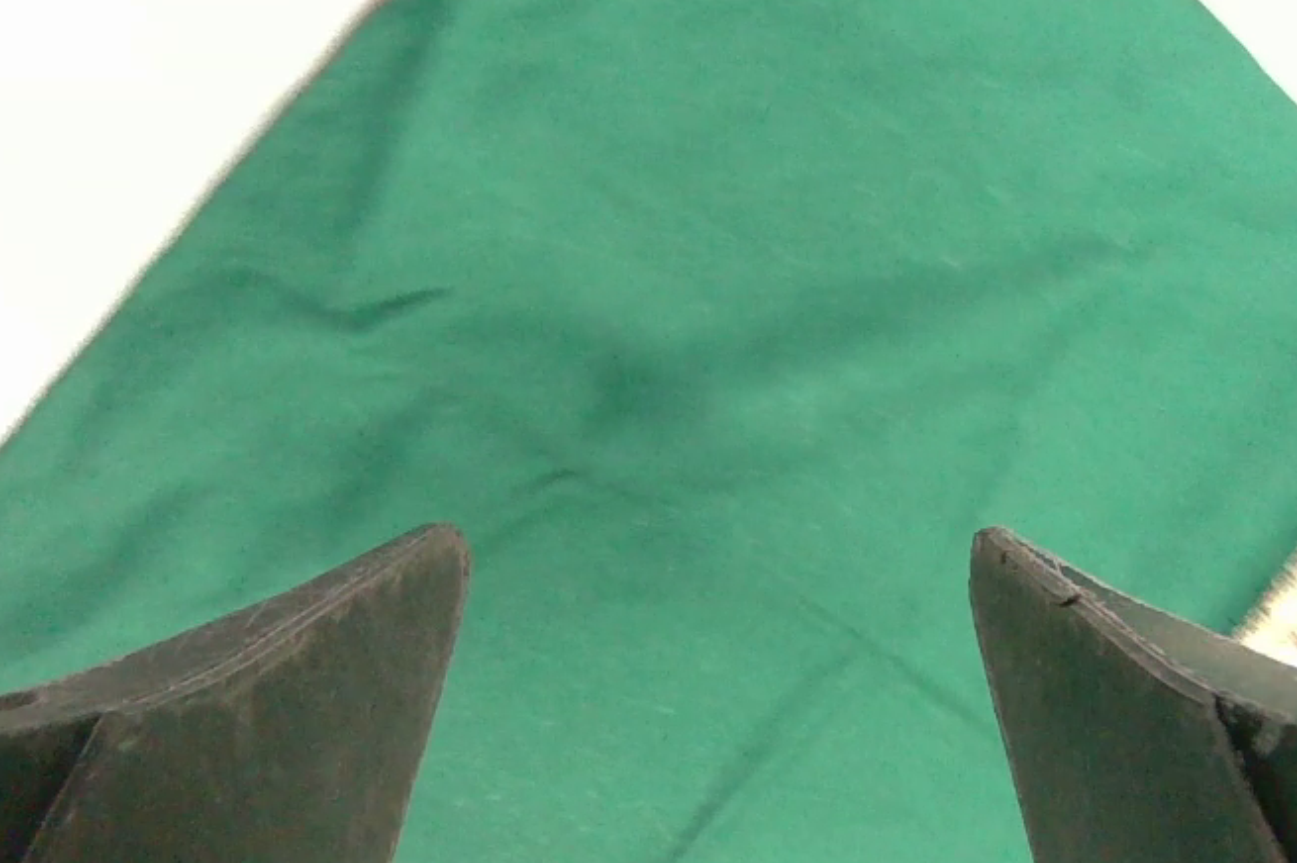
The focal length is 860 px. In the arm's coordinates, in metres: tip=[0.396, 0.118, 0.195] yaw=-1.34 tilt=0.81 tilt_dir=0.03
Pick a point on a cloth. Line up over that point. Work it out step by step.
Cloth: pixel (727, 274)
Going straight down, the gripper lands at: (636, 440)
Error right in the image: about 0.035 m
Error up in the image: about 0.064 m
Image right, in the arm's axes = (cos(yaw), sin(yaw)) = (cos(-1.34), sin(-1.34)) = (0.229, -0.973)
Image up, in the arm's axes = (-sin(yaw), cos(yaw)) = (0.973, 0.229)
Move = error right * image right + error up * image up = 0.035 * (0.229, -0.973) + 0.064 * (0.973, 0.229) = (0.070, -0.019) m
Target = tip + move = (0.396, 0.118) + (0.070, -0.019) = (0.466, 0.099) m
Length of the move = sqrt(0.070^2 + (-0.019)^2) = 0.073 m
Lined up before the move (within 0.02 m)? 0.073 >= 0.02, so no
